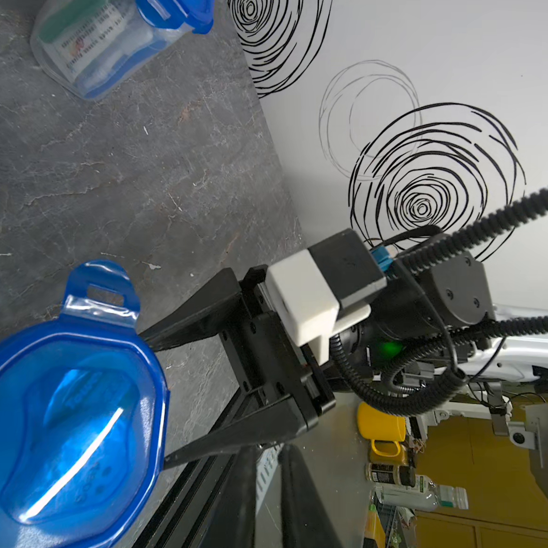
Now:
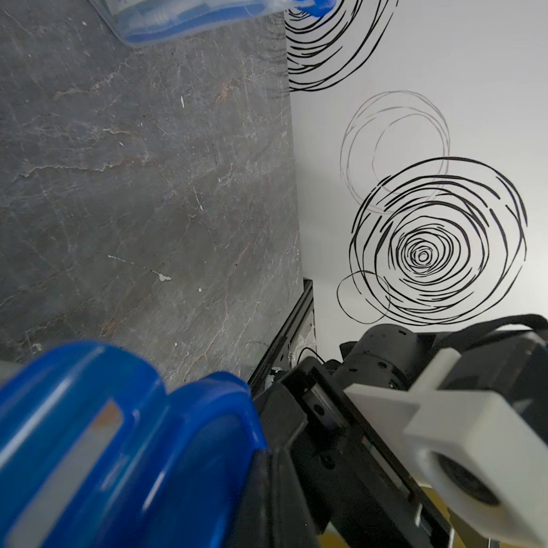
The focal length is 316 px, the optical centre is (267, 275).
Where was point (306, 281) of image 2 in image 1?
hidden
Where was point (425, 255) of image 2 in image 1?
[424, 208]
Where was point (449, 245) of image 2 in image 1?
[445, 190]
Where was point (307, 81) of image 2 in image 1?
[274, 84]
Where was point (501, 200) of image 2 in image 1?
[483, 132]
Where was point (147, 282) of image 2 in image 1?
[138, 270]
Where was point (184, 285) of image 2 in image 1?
[175, 272]
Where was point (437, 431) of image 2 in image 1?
moved
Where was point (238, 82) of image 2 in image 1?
[198, 102]
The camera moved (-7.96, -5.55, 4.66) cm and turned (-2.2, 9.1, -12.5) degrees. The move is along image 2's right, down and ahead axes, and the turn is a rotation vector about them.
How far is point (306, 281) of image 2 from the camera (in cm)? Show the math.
In image 1: hidden, so can't triangulate
Estimated depth ≈ 72.8 cm
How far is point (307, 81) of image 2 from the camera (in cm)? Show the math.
In image 1: (274, 84)
Lens distortion: small, but non-square pixels can throw off triangulation
Estimated depth ≈ 59.7 cm
